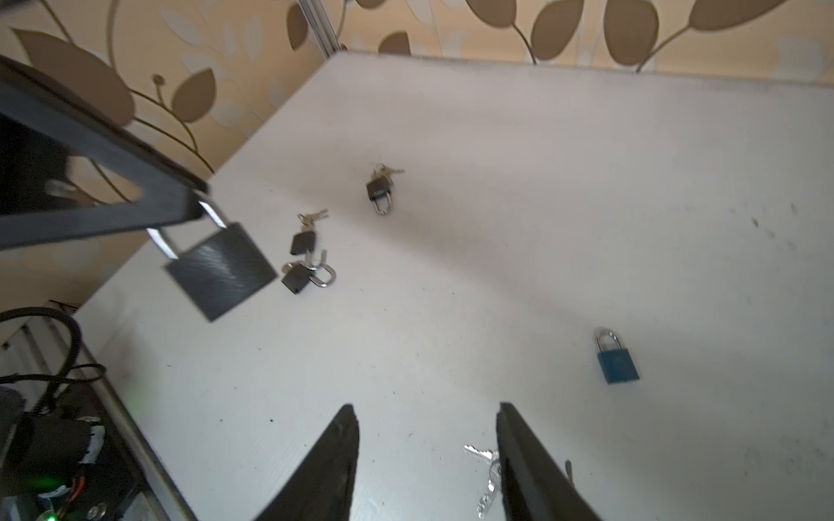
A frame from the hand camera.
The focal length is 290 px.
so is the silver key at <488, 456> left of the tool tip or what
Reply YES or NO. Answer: NO.
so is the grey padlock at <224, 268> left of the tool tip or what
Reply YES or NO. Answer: YES.
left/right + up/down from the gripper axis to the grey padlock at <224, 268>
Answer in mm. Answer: Left 81 mm / up 29 mm.
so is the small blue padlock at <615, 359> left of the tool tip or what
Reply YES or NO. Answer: NO.
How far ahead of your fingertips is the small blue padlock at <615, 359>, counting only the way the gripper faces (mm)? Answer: Roughly 125 mm.
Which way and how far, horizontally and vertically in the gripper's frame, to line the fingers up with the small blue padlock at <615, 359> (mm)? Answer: Right 165 mm / down 104 mm.
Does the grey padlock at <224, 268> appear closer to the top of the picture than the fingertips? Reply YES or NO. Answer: YES.
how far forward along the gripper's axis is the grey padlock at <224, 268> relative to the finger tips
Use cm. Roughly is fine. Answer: Roughly 4 cm.
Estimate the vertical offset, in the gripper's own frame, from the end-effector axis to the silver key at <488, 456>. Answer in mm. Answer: Down 169 mm.
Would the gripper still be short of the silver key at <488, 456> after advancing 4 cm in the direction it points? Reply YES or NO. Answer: YES.
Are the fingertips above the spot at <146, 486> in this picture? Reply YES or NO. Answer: YES.
